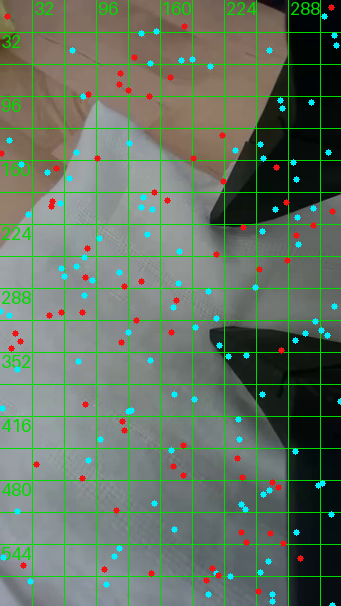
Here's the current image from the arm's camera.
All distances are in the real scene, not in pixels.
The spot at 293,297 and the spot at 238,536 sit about 7.7 centimeters from each other.
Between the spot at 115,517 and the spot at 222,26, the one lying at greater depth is the spot at 222,26.
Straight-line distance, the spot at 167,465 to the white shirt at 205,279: 6.1 centimeters.
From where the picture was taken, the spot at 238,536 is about 9.0 centimeters away.
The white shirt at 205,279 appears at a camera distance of 10.8 centimeters.
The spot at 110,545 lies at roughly 8.7 centimeters from the camera.
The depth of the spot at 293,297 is 10.9 centimeters.
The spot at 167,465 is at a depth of 9.5 centimeters.
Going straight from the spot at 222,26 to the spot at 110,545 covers 30.3 centimeters.
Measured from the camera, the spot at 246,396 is 10.3 centimeters away.
